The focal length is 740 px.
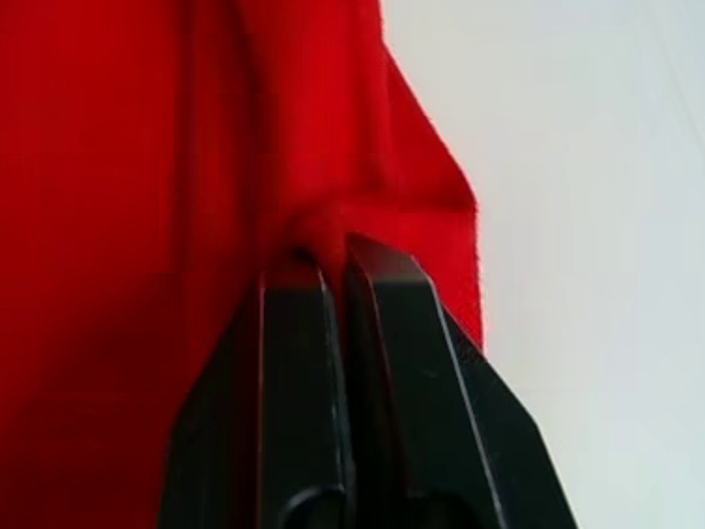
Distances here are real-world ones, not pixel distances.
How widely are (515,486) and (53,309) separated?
0.200 feet

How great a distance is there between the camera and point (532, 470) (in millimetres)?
63

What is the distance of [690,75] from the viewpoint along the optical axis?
0.862 feet

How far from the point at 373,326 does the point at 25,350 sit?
0.046 metres

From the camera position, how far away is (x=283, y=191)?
98 mm

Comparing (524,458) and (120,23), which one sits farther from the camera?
(120,23)

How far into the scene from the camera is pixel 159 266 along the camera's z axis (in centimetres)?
9.8

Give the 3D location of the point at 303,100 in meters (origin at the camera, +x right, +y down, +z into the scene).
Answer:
(-0.007, -0.024, 0.104)

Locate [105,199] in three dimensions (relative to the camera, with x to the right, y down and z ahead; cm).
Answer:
(-3.4, -0.9, 9.9)

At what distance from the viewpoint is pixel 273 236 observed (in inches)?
3.81

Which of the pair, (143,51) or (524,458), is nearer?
(524,458)

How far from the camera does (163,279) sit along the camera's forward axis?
0.098 meters

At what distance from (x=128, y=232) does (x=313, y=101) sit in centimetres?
3.2

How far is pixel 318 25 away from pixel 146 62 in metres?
0.027

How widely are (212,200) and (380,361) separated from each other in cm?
4.5

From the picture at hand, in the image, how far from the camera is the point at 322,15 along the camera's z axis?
0.109m

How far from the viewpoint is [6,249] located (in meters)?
0.091

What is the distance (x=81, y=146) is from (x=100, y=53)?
0.052 feet

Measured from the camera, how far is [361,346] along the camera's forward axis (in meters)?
0.071

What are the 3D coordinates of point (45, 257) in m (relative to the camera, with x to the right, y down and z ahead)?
(-0.041, -0.001, 0.093)
